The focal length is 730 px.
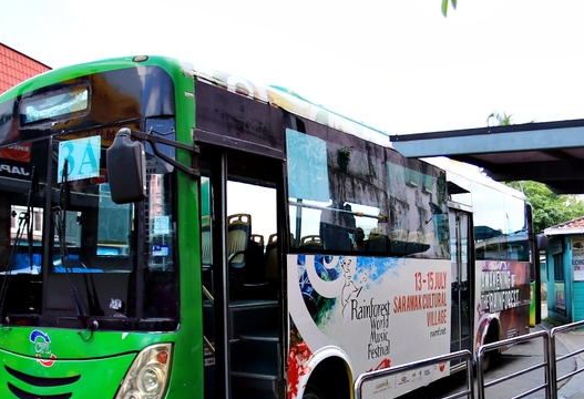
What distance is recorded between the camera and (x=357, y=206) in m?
7.03

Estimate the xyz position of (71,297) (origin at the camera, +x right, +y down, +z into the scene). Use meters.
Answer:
(-1.50, 0.68, 5.09)

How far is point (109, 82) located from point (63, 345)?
1.81 metres

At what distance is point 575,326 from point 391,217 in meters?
2.48

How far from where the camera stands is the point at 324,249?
6.35 m

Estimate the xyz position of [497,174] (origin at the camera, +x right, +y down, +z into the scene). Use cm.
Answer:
(139, -17, 491)

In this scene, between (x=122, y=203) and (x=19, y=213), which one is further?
(x=19, y=213)

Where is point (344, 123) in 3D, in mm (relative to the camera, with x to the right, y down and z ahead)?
(515, -721, 7164)

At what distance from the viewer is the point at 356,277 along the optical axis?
6.79 metres

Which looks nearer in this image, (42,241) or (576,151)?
(576,151)

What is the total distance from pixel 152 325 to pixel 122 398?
19.8 inches

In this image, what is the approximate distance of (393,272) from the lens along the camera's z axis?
752cm

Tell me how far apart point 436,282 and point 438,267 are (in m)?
0.19

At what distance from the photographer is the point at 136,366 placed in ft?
15.3

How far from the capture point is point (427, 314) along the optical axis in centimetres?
819

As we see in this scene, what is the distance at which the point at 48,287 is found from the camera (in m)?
5.23

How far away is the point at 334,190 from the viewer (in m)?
6.69

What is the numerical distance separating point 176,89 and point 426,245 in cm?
423

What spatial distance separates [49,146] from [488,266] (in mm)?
7294

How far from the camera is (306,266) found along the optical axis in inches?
239

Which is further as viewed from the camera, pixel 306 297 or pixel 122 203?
pixel 306 297
